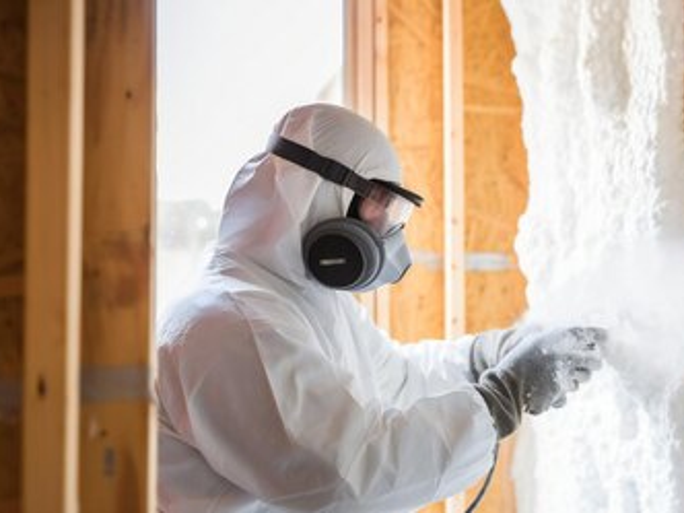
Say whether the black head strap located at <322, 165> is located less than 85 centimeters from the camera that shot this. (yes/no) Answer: No
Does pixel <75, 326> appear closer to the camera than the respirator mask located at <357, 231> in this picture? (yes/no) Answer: Yes
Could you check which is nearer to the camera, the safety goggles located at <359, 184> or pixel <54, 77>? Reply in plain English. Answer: Between the safety goggles located at <359, 184> and pixel <54, 77>, the lens is nearest to pixel <54, 77>.
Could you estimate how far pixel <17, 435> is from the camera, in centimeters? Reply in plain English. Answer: Pixel <17, 435> appears at a camera distance of 151.6 centimeters.
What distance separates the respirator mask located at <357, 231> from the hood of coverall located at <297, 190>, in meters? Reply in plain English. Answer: Straight-line distance, the respirator mask located at <357, 231> to the hood of coverall located at <297, 190>: 0.104 meters.
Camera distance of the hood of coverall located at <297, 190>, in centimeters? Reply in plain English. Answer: The distance between the lens and the hood of coverall located at <297, 190> is 206.4 centimeters.
